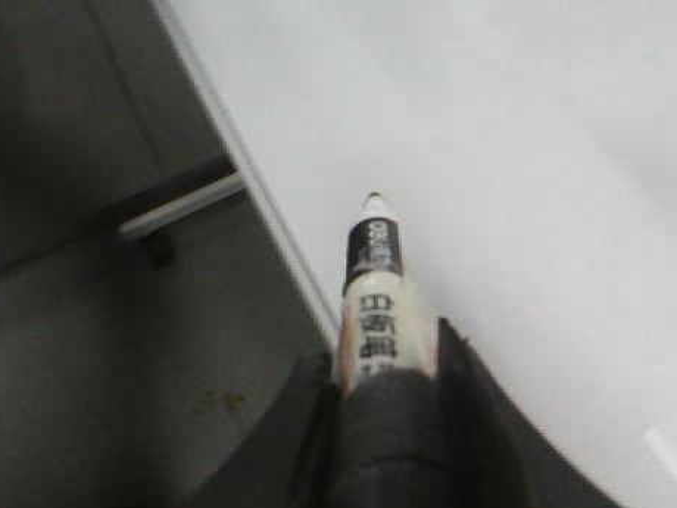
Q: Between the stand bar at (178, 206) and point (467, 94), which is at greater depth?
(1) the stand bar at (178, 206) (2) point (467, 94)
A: (1)
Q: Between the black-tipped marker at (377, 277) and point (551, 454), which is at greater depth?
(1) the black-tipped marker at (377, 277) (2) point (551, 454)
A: (1)
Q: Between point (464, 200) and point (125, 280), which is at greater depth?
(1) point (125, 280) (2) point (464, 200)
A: (1)
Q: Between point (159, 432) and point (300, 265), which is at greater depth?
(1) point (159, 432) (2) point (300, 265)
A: (1)
